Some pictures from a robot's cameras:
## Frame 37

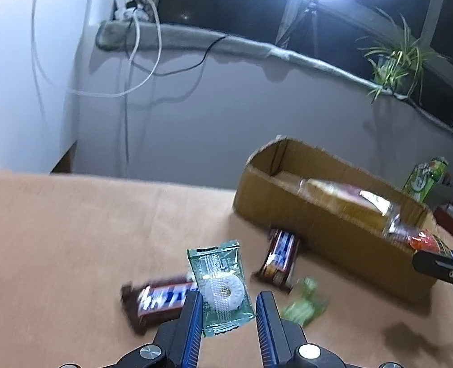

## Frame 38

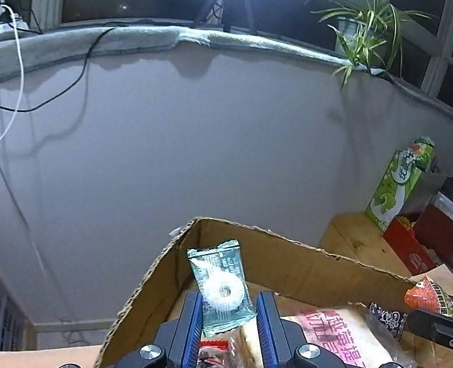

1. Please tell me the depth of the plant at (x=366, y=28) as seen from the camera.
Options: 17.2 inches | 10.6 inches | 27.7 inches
17.2 inches
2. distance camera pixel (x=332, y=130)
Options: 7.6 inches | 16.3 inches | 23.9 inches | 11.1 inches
23.9 inches
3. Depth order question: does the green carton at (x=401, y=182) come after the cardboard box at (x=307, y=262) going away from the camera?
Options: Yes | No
Yes
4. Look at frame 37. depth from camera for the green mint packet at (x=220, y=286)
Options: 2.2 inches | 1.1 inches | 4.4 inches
4.4 inches
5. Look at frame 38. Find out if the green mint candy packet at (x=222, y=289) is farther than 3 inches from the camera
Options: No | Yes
Yes
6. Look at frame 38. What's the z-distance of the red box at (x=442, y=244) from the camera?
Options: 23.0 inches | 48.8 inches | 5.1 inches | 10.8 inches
23.0 inches
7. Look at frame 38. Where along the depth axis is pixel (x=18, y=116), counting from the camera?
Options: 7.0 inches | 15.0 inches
15.0 inches
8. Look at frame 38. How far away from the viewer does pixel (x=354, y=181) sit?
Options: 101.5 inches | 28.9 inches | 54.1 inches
28.9 inches
